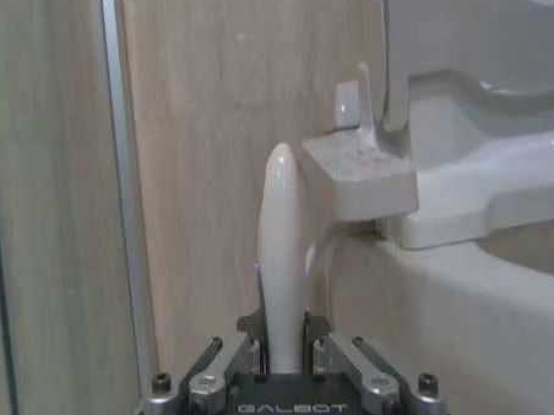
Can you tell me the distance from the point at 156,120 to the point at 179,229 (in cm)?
15.5

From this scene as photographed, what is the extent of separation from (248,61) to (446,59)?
0.382m

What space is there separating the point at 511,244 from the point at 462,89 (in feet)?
0.453

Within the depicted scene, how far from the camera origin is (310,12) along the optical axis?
2.405 feet

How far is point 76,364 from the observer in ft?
1.947

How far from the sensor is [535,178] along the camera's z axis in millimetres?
430

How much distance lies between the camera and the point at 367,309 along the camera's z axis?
0.465 meters

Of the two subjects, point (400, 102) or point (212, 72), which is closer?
point (400, 102)

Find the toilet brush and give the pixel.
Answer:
(280, 255)

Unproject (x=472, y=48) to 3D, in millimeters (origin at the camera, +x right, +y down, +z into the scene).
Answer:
(214, -132, 438)

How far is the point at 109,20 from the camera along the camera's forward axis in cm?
69.6

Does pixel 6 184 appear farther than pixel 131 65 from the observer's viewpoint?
No

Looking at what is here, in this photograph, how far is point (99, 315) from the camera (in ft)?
2.106

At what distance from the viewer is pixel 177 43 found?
2.363ft

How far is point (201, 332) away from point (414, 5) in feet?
1.686

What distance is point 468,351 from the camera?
302 millimetres

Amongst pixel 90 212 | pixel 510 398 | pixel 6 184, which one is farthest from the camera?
pixel 90 212

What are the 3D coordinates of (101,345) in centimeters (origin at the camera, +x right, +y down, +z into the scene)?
(-28.9, 17.0, 63.9)
